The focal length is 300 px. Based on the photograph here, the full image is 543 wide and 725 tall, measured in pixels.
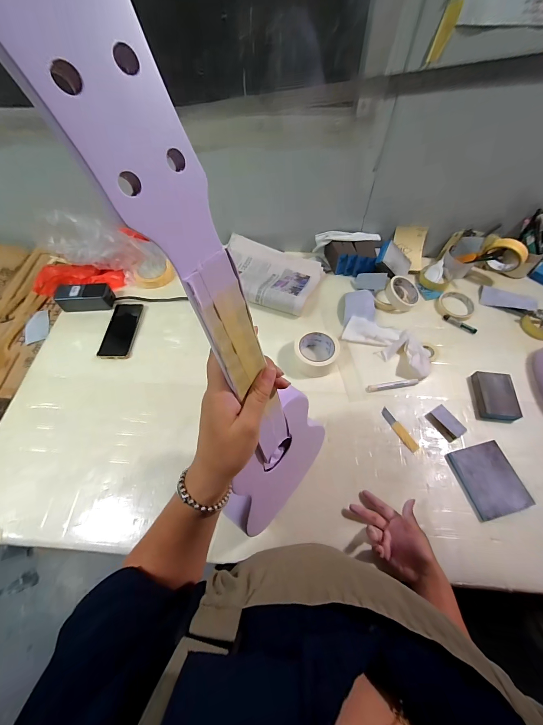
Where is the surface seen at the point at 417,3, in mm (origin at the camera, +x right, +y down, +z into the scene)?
(235, -576, 477)

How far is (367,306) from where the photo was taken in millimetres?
736

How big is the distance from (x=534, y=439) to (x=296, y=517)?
501mm

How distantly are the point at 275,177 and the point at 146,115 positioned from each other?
69.0 centimetres

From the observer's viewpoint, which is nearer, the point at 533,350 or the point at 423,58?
the point at 423,58

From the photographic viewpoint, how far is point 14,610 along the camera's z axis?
1.081m

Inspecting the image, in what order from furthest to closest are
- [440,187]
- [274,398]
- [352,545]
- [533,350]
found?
[440,187], [533,350], [352,545], [274,398]

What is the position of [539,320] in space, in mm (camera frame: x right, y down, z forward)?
(641, -100, 711)

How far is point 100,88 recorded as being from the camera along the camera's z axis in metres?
0.128

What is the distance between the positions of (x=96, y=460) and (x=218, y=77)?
0.826m

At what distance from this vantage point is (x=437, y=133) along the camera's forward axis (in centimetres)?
69.3

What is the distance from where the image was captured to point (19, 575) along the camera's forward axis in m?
1.134

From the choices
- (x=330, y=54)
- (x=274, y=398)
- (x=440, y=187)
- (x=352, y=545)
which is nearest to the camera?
(x=274, y=398)

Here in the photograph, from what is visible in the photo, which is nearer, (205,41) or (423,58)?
(423,58)

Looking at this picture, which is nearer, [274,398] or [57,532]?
[274,398]

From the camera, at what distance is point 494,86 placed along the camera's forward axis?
59.1cm

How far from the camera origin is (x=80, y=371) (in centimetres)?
66.8

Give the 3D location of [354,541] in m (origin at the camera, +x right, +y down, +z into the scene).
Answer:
(0.142, 0.306, 0.508)

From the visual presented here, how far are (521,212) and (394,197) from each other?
0.995 feet

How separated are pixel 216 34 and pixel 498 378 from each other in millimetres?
889

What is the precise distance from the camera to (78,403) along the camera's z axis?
0.623 m

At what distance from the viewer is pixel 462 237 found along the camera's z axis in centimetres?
79.3

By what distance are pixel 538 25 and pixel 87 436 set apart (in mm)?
1068
